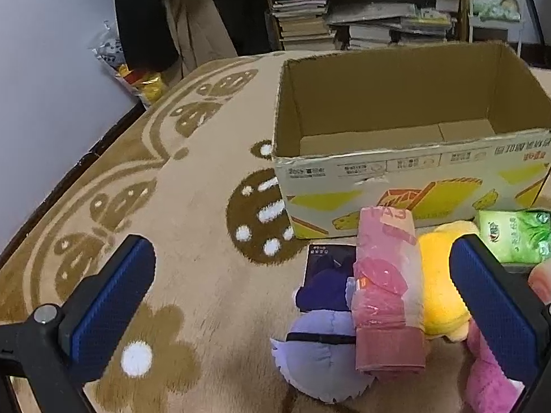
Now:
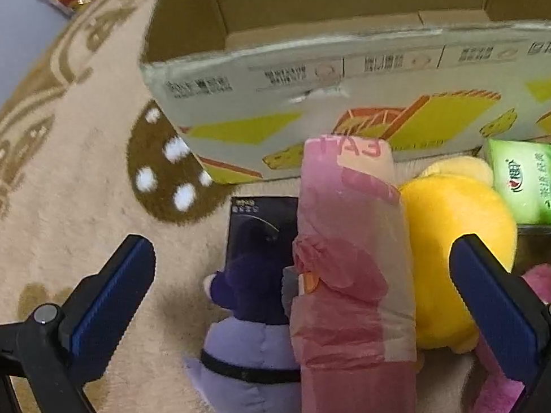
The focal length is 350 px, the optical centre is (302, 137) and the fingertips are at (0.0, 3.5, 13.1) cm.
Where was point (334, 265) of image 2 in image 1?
[378, 273]
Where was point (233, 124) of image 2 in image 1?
[321, 196]
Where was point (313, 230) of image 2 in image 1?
[366, 255]
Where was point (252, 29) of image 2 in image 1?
[321, 134]
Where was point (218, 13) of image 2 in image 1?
[298, 123]
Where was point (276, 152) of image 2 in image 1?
[341, 216]
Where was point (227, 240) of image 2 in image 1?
[306, 270]
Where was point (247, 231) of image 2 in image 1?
[323, 261]
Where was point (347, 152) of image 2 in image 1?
[386, 215]
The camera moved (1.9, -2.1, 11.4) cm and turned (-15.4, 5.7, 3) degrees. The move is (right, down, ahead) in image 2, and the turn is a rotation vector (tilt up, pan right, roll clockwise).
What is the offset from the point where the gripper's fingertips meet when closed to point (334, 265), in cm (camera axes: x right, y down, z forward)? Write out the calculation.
Same point in image 1: (378, 273)
Lens distortion: too large to triangulate
Depth ≈ 12.7 cm
Right of the camera ≈ 1.2 cm
Down from the camera ≈ 4.9 cm
Offset = (right, down, depth) - fingertips = (1.2, 4.9, 12.7) - (0.0, 3.5, 13.1) = (1.2, 1.4, -0.4) cm
Between the fingers? maybe
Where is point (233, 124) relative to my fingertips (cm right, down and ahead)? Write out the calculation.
Same point in image 1: (321, 196)
Lens distortion: small
Corrected for the turn = (321, 196) rotated by (15.4, -5.7, -3) degrees = (287, 101)
Disparity in x = 287 - 233 = 54 px
Pixels from centre = 287 - 302 = -15 px
Depth = (focal length · move right - pixels from centre · move ahead) / disparity = (350 · 1.9 - (-15) · 11.4) / 54 = (665 - (-171)) / 54 = 836 / 54 = 15.5 cm
Right of the camera = (x - centre x) · depth / focal length = (233 - 302) · 15.5 / 350 = -3.1 cm
Down from the camera = (y - centre y) · depth / focal length = (124 - 137) · 15.5 / 350 = -0.6 cm
Offset = (right, down, depth) - fingertips = (-3.1, -0.6, 15.5) - (0.0, 3.5, 13.1) = (-3.1, -4.1, 2.4) cm
Between the fingers? no
